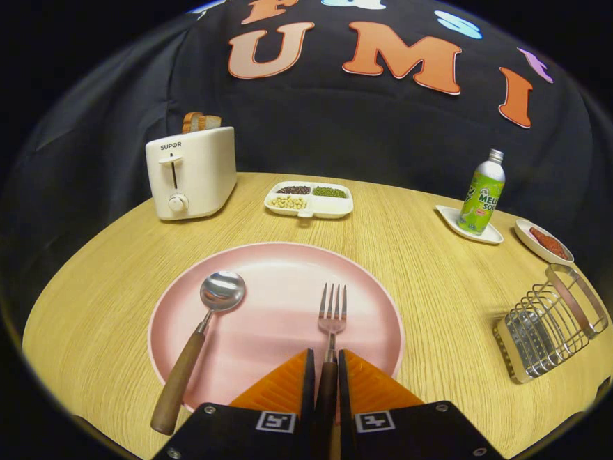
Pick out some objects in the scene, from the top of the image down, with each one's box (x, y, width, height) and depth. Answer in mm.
1. bread slice: [183, 112, 20, 21], 286 mm
2. bread slice: [199, 116, 23, 14], 290 mm
3. white toaster: [146, 127, 91, 93], 291 mm
4. green bottle: [457, 149, 48, 86], 330 mm
5. white divided tray: [265, 181, 89, 38], 390 mm
6. white oval dish: [435, 205, 69, 40], 391 mm
7. pink plate: [148, 243, 257, 168], 194 mm
8. spoon: [151, 270, 94, 165], 203 mm

